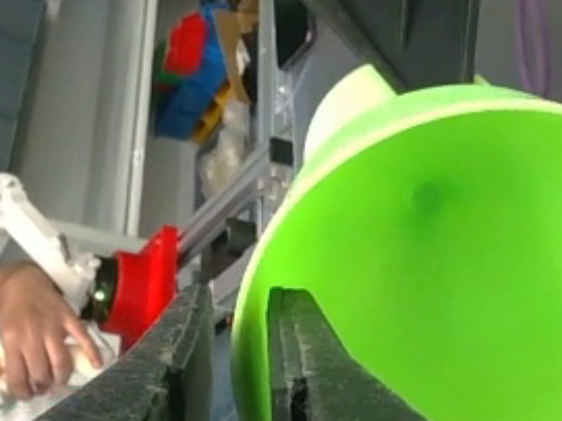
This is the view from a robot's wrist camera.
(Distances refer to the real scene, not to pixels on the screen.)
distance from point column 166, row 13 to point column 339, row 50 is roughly 6.6 ft
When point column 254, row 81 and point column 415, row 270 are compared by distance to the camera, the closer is point column 415, row 270.
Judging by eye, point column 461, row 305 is 0.6 ft from the camera.
